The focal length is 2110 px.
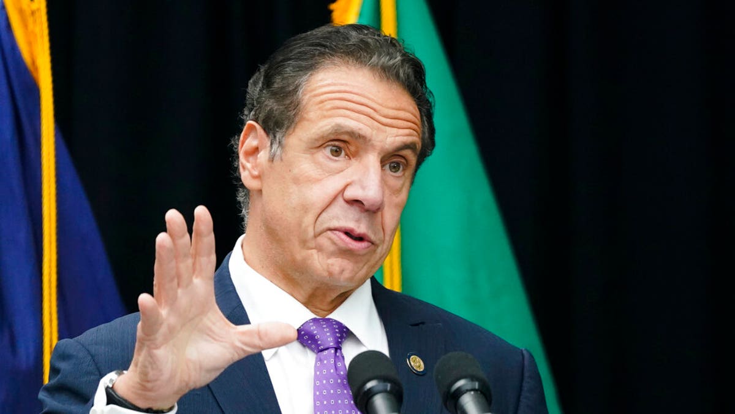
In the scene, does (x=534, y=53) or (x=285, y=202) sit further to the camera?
(x=534, y=53)

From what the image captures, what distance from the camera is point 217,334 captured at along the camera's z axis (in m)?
3.91

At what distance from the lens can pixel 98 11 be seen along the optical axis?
639cm

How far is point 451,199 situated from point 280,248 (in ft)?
5.25

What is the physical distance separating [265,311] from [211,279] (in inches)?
47.2

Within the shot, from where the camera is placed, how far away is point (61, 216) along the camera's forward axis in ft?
20.2

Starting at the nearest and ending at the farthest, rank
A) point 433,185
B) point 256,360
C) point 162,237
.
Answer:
point 162,237 < point 256,360 < point 433,185

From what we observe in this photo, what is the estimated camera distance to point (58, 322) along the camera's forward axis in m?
6.03

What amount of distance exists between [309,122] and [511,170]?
1.74 m

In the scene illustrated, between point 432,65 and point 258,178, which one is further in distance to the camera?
point 432,65

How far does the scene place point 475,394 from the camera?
3.34 metres

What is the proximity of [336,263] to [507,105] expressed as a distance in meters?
1.96

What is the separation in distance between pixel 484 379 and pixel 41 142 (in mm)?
2860

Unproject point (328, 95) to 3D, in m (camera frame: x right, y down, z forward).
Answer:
(-0.10, -0.27, 5.20)

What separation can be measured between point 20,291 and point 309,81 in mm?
1167

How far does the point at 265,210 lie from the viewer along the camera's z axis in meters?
5.22

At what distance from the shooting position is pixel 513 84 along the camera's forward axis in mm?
6805

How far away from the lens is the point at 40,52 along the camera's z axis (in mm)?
6031

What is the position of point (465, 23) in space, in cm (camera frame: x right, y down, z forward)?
(32, -60, 687)

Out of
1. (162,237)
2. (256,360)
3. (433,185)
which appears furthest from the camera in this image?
(433,185)

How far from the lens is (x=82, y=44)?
6391 millimetres

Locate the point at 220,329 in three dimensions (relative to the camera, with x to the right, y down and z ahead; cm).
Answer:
(-27, 23, 392)

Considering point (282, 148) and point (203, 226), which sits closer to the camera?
point (203, 226)
